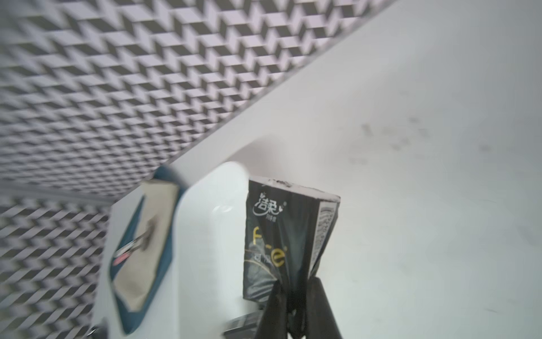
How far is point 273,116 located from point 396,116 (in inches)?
7.46

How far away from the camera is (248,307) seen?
267 millimetres

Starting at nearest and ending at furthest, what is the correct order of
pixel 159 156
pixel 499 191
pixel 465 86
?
pixel 499 191
pixel 465 86
pixel 159 156

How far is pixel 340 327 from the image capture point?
20.8 cm

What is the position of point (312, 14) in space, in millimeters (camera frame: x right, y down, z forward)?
(50, -216, 274)

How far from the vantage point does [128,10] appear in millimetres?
239

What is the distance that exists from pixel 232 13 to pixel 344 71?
0.579 feet

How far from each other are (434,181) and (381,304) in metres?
0.131

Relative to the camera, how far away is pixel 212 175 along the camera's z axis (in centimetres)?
29.9

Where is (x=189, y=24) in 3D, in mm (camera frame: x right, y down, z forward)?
(-122, -193, 261)

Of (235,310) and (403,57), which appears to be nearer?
(403,57)

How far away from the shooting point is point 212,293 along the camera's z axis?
29.3 cm

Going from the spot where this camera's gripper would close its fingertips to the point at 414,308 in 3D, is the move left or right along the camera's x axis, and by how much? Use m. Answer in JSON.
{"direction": "right", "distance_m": 0.126}

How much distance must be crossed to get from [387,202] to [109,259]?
717 mm

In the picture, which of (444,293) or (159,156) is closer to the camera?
(444,293)

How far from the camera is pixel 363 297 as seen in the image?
0.205m

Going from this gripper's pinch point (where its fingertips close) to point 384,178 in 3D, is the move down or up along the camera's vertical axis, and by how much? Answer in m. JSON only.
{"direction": "up", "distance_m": 0.047}

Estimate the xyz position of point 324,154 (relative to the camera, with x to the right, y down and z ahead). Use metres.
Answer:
(0.066, -0.028, 0.270)

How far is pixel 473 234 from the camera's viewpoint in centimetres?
17.4

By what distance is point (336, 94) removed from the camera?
0.939 ft

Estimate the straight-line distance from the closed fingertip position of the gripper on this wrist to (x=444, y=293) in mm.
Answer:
175

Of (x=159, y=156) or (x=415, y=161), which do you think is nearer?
(x=415, y=161)

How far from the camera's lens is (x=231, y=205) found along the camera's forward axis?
33.3 centimetres

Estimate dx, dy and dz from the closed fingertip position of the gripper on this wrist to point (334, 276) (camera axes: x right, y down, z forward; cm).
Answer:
(6.1, 6.0, 12.9)

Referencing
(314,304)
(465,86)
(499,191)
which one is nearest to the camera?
(314,304)

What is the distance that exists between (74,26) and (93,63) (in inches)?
1.92

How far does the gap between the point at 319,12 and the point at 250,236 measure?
31.5 centimetres
